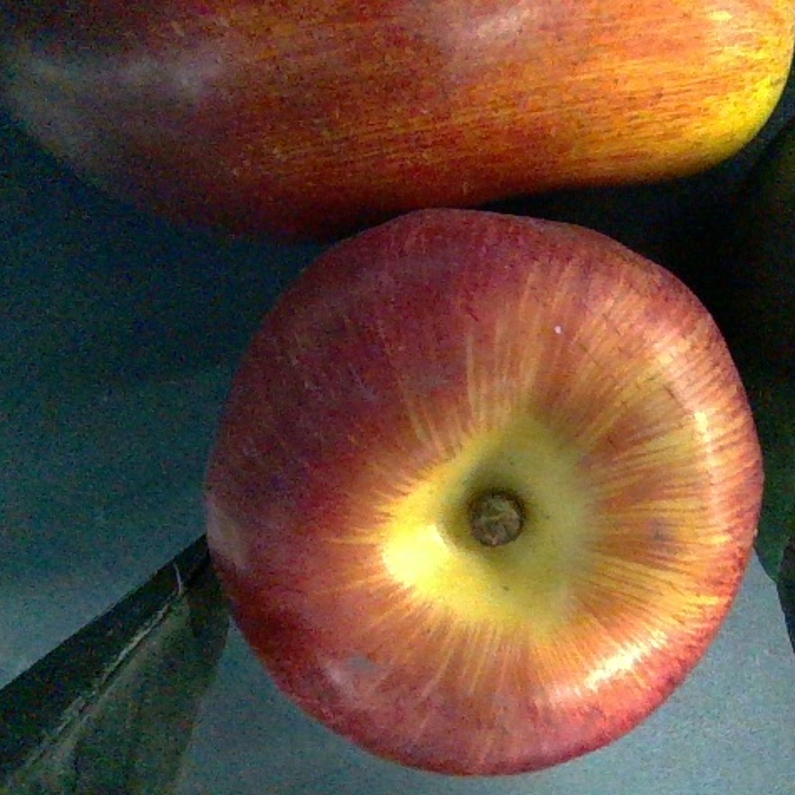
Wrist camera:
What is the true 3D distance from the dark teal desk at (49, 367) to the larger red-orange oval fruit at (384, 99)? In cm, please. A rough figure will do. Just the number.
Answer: 10
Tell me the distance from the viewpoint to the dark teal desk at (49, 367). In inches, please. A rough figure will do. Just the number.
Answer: 5
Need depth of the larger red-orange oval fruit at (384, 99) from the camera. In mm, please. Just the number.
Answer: 79
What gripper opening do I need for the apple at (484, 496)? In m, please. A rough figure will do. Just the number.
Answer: 0.06
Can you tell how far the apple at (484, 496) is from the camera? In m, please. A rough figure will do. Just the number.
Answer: 0.08
